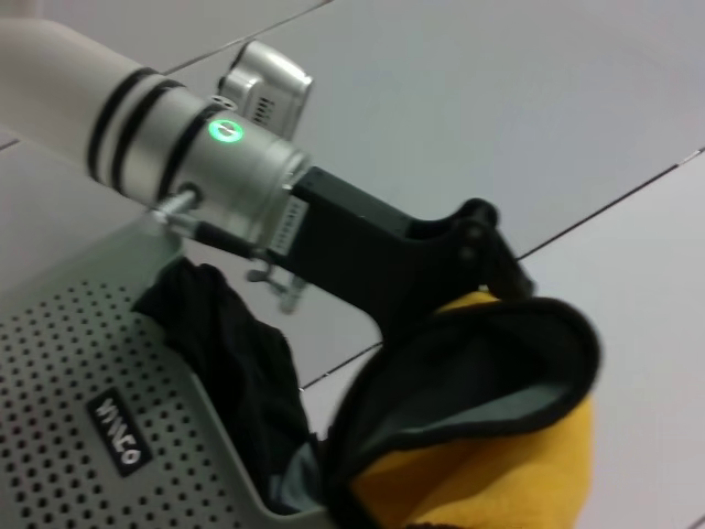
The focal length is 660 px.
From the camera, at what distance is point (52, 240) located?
2.106 ft

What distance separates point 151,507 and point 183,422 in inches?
2.00

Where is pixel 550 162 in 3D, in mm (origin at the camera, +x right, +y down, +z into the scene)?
(247, -135, 870)

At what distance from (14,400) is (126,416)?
0.243 feet

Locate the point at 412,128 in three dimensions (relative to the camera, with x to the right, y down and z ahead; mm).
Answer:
(61, -160, 773)

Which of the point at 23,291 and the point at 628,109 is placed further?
the point at 628,109

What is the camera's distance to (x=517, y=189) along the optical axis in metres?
0.869

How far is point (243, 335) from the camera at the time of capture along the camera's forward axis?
0.480 meters

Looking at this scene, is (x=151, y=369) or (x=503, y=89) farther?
(x=503, y=89)

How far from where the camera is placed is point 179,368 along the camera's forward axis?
1.406ft

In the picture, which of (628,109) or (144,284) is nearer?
(144,284)

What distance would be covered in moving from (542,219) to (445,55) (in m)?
0.276

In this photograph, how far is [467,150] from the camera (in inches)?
32.10

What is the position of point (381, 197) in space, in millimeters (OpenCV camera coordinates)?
(26, -82, 796)

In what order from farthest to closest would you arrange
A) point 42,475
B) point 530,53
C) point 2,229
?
point 530,53
point 2,229
point 42,475

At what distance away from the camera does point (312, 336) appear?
843 millimetres

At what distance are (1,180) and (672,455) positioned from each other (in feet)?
2.228

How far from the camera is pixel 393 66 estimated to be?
2.404ft

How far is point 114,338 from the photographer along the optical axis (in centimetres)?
44.4

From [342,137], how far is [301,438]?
13.35 inches

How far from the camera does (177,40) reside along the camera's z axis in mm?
626

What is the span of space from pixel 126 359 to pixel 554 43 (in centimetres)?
62.5

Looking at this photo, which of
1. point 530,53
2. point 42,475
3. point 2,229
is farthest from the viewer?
point 530,53
